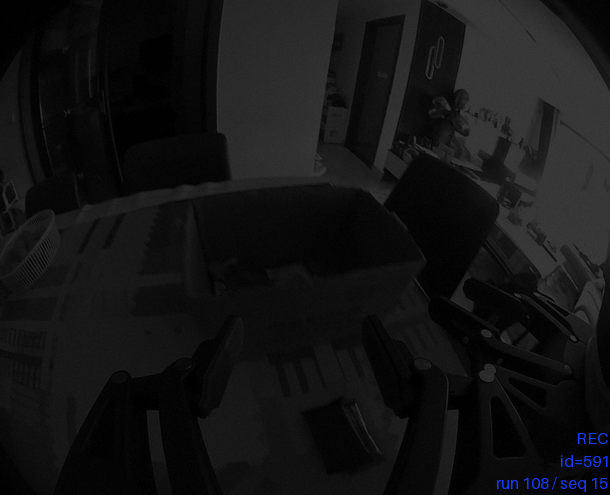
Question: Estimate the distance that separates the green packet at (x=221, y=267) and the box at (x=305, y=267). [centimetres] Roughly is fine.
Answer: 13

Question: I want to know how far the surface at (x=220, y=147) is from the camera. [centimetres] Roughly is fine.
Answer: 64

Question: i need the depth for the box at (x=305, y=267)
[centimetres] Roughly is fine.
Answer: 36

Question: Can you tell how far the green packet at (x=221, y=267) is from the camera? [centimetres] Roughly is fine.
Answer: 32

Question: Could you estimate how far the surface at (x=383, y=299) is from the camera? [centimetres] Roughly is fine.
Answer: 25

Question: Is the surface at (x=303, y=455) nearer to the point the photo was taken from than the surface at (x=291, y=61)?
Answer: yes

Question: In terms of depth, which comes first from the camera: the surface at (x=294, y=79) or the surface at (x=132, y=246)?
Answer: surface at (x=132, y=246)

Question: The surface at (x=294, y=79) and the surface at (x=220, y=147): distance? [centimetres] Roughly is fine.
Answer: 76

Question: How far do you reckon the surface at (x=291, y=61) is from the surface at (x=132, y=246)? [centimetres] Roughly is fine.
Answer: 119

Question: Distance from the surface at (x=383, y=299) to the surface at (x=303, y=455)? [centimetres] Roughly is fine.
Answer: 20

